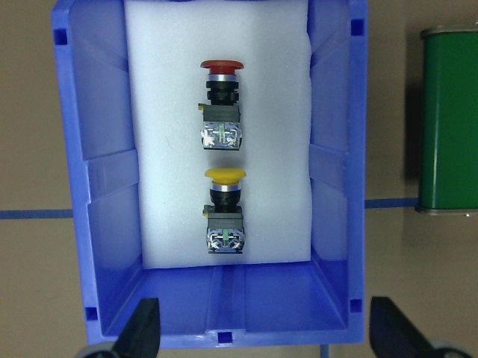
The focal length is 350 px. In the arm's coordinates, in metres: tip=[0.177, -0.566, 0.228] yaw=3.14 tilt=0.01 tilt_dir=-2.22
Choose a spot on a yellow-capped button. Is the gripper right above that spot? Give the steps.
Yellow-capped button: at (222, 175)
Spot straight below the gripper: (253, 218)
Gap right in the image: about -0.028 m
Gap up in the image: about 0.046 m
Image right, in the arm's axes = (cos(yaw), sin(yaw)) = (cos(3.14), sin(3.14)) = (-1.000, 0.002)
Image up, in the arm's axes = (-sin(yaw), cos(yaw)) = (-0.002, -1.000)
Move = gap right * image right + gap up * image up = -0.028 * (-1.000, 0.002) + 0.046 * (-0.002, -1.000) = (0.028, -0.046) m
Goal = tip + move = (0.177, -0.566) + (0.028, -0.046) = (0.205, -0.612) m
Length of the move = sqrt(0.028^2 + (-0.046)^2) = 0.054 m
Lined up (within 0.02 m)? 0.054 >= 0.02, so no
